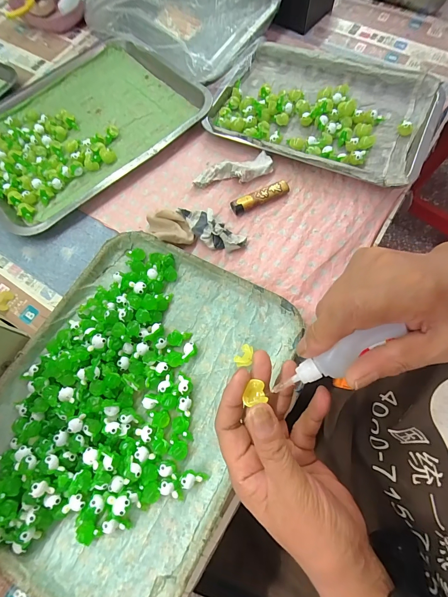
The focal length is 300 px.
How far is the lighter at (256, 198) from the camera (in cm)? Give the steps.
Opposite edges: (232, 209), (288, 185)
Real span ~ 8.2 cm
Apparent span = sqrt((288 - 232)**2 + (209 - 185)**2) = 61 px
Distance from the camera = focal length * real span / apparent span = 300 * 8.2 / 61 = 40.3 cm
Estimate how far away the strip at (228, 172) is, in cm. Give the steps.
Opposite edges: (192, 182), (273, 162)
Real span ~ 11.5 cm
Apparent span = sqrt((273 - 192)**2 + (182 - 162)**2) = 83 px
Distance from the camera = focal length * real span / apparent span = 300 * 11.5 / 83 = 41.6 cm
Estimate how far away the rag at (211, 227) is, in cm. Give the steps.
Opposite edges: (180, 208), (236, 250)
Real span ~ 9.0 cm
Apparent span = sqrt((236 - 180)**2 + (250 - 208)**2) = 70 px
Distance from the camera = focal length * real span / apparent span = 300 * 9.0 / 70 = 38.6 cm
